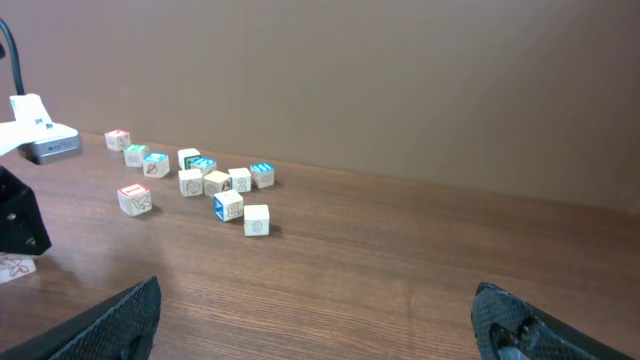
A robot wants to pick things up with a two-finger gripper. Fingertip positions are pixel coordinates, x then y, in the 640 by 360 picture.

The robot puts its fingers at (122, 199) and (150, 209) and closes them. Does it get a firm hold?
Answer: Yes

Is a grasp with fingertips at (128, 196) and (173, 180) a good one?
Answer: No

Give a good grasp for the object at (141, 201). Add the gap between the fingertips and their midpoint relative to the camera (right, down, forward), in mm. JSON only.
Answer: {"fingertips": [[105, 212], [157, 194]], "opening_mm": 71, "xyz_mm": [-252, 32, 442]}

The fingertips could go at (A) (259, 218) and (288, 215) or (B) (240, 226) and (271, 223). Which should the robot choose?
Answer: B

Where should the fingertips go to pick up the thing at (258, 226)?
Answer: [[236, 225], [276, 225]]

